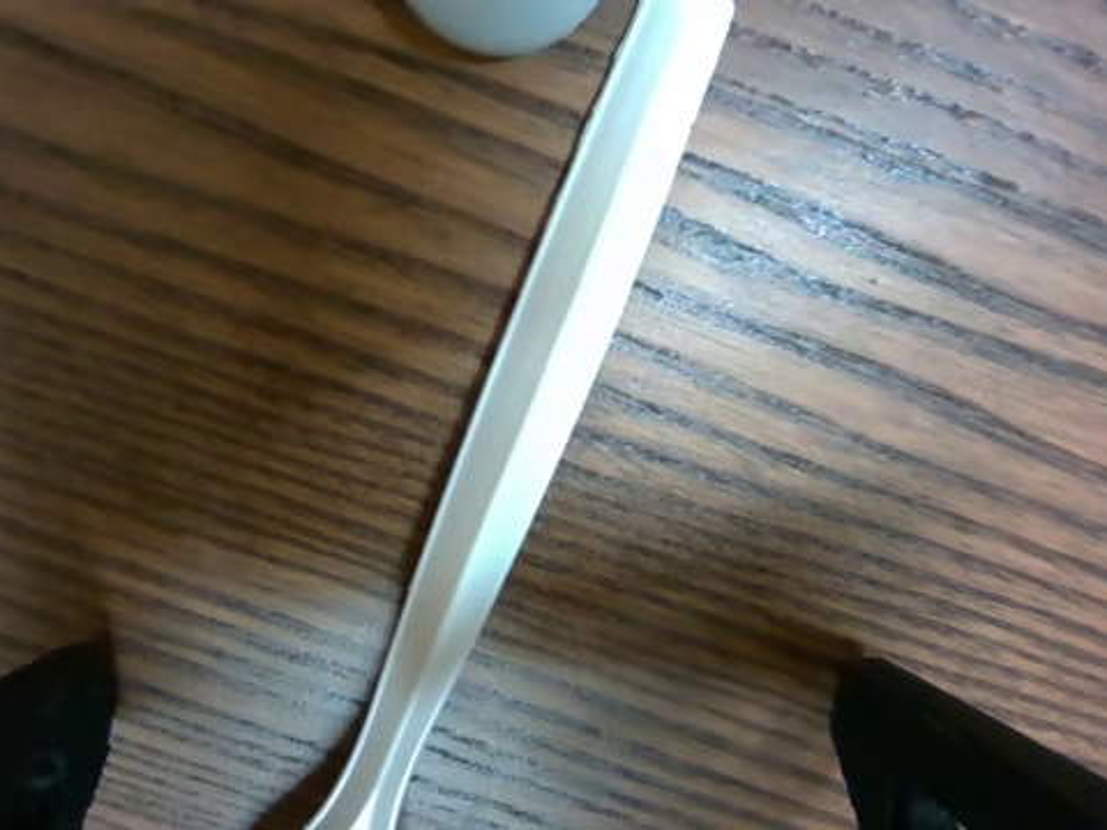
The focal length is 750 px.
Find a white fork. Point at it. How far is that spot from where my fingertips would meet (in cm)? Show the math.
Where the fingertips would meet: at (470, 683), depth ≈ 9.5 cm
White fork: at (621, 171), depth ≈ 7.9 cm
Forward = object depth - fingertip depth = 7.9 - 9.5 = -1.6 cm
Right of the fingertips ≈ 1.6 cm
Down from the fingertips ≈ -6.0 cm
Distance = √(forward² + right² + down²) = √((-1.6)² + 1.6² + (-6.0)²) = 6.4 cm
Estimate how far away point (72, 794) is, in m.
0.087
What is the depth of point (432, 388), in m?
0.086
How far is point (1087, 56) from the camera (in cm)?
7.7
